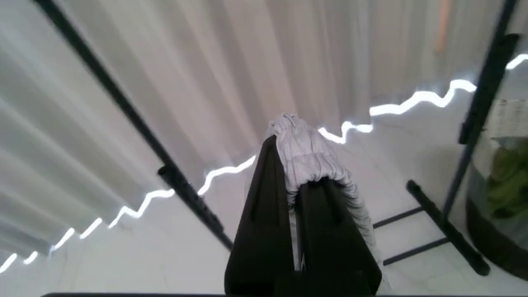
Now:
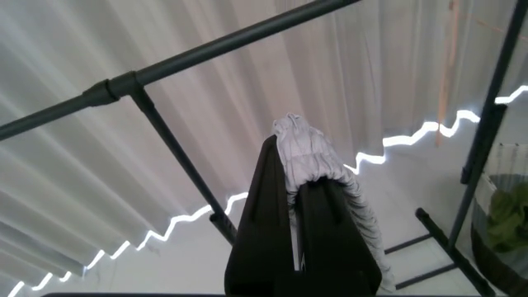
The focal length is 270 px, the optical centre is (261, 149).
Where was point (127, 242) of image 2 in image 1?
[99, 220]
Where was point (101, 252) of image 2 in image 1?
[71, 230]
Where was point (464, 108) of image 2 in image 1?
[460, 77]
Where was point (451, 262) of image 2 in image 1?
[443, 236]
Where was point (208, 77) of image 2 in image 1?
[177, 31]
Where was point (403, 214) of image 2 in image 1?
[393, 186]
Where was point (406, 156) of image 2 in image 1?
[395, 126]
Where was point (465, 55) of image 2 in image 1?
[465, 14]
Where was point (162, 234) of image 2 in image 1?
[136, 211]
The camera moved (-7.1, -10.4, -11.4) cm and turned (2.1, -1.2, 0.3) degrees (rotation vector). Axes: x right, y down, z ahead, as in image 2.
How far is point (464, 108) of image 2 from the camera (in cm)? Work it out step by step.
Match in image 1: (460, 77)
Lens distortion: small
With the camera's turn undone = (460, 77) rotated by (-2.1, 1.2, -0.3) degrees = (467, 85)
Shift in y = 85 - 108 = -23 px
Pixels from centre = 85 - 149 = -64 px
Depth = (focal length * move down - pixels from centre * move ahead) / shift = (270 * (-10.4) - (-64) * (-11.4)) / (-23) = (-2808 - 729.6) / (-23) = -3537.6 / (-23) = 153.8 cm
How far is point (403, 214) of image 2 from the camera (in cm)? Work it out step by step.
Match in image 1: (393, 186)
Lens distortion: small
With the camera's turn undone = (393, 186) rotated by (-2.1, 1.2, -0.3) degrees = (401, 196)
Shift in y = 196 - 214 = -18 px
Pixels from centre = 196 - 149 = 47 px
Depth = (focal length * move down - pixels from centre * move ahead) / shift = (270 * (-10.4) - 47 * (-11.4)) / (-18) = (-2808 - (-535.8)) / (-18) = -2272.2 / (-18) = 126.2 cm
